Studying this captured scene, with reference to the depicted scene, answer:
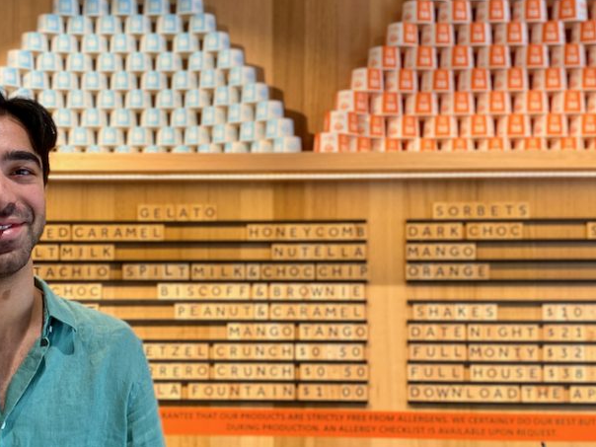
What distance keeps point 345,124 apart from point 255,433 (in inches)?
40.7

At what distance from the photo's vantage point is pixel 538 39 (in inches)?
127

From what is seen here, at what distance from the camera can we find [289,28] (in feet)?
11.1

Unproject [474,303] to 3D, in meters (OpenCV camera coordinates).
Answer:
(0.56, 0.26, 3.30)

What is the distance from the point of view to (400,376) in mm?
3297

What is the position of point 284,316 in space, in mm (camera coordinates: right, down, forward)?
(-44, 302, 3294)

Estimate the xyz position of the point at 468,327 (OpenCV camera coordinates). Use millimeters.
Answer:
(545, 334, 3294)

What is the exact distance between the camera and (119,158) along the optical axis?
3.04m

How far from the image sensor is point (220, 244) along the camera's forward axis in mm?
3318

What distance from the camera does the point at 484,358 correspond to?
129 inches

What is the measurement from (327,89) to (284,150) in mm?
345

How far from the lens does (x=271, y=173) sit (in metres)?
3.08

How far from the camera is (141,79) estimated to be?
10.6 feet

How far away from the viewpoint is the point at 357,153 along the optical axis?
3037 millimetres

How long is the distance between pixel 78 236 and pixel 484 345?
137 centimetres

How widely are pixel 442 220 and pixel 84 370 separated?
1878 mm

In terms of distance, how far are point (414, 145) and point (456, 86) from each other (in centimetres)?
24

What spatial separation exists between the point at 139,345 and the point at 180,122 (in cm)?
155
